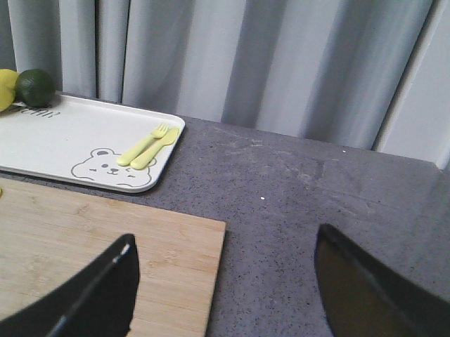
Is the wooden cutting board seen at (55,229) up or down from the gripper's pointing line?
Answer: Go down.
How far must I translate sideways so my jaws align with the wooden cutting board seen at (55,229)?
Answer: About 18.8 cm to the left, I think.
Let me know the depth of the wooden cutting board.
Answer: That's 38.2 cm.
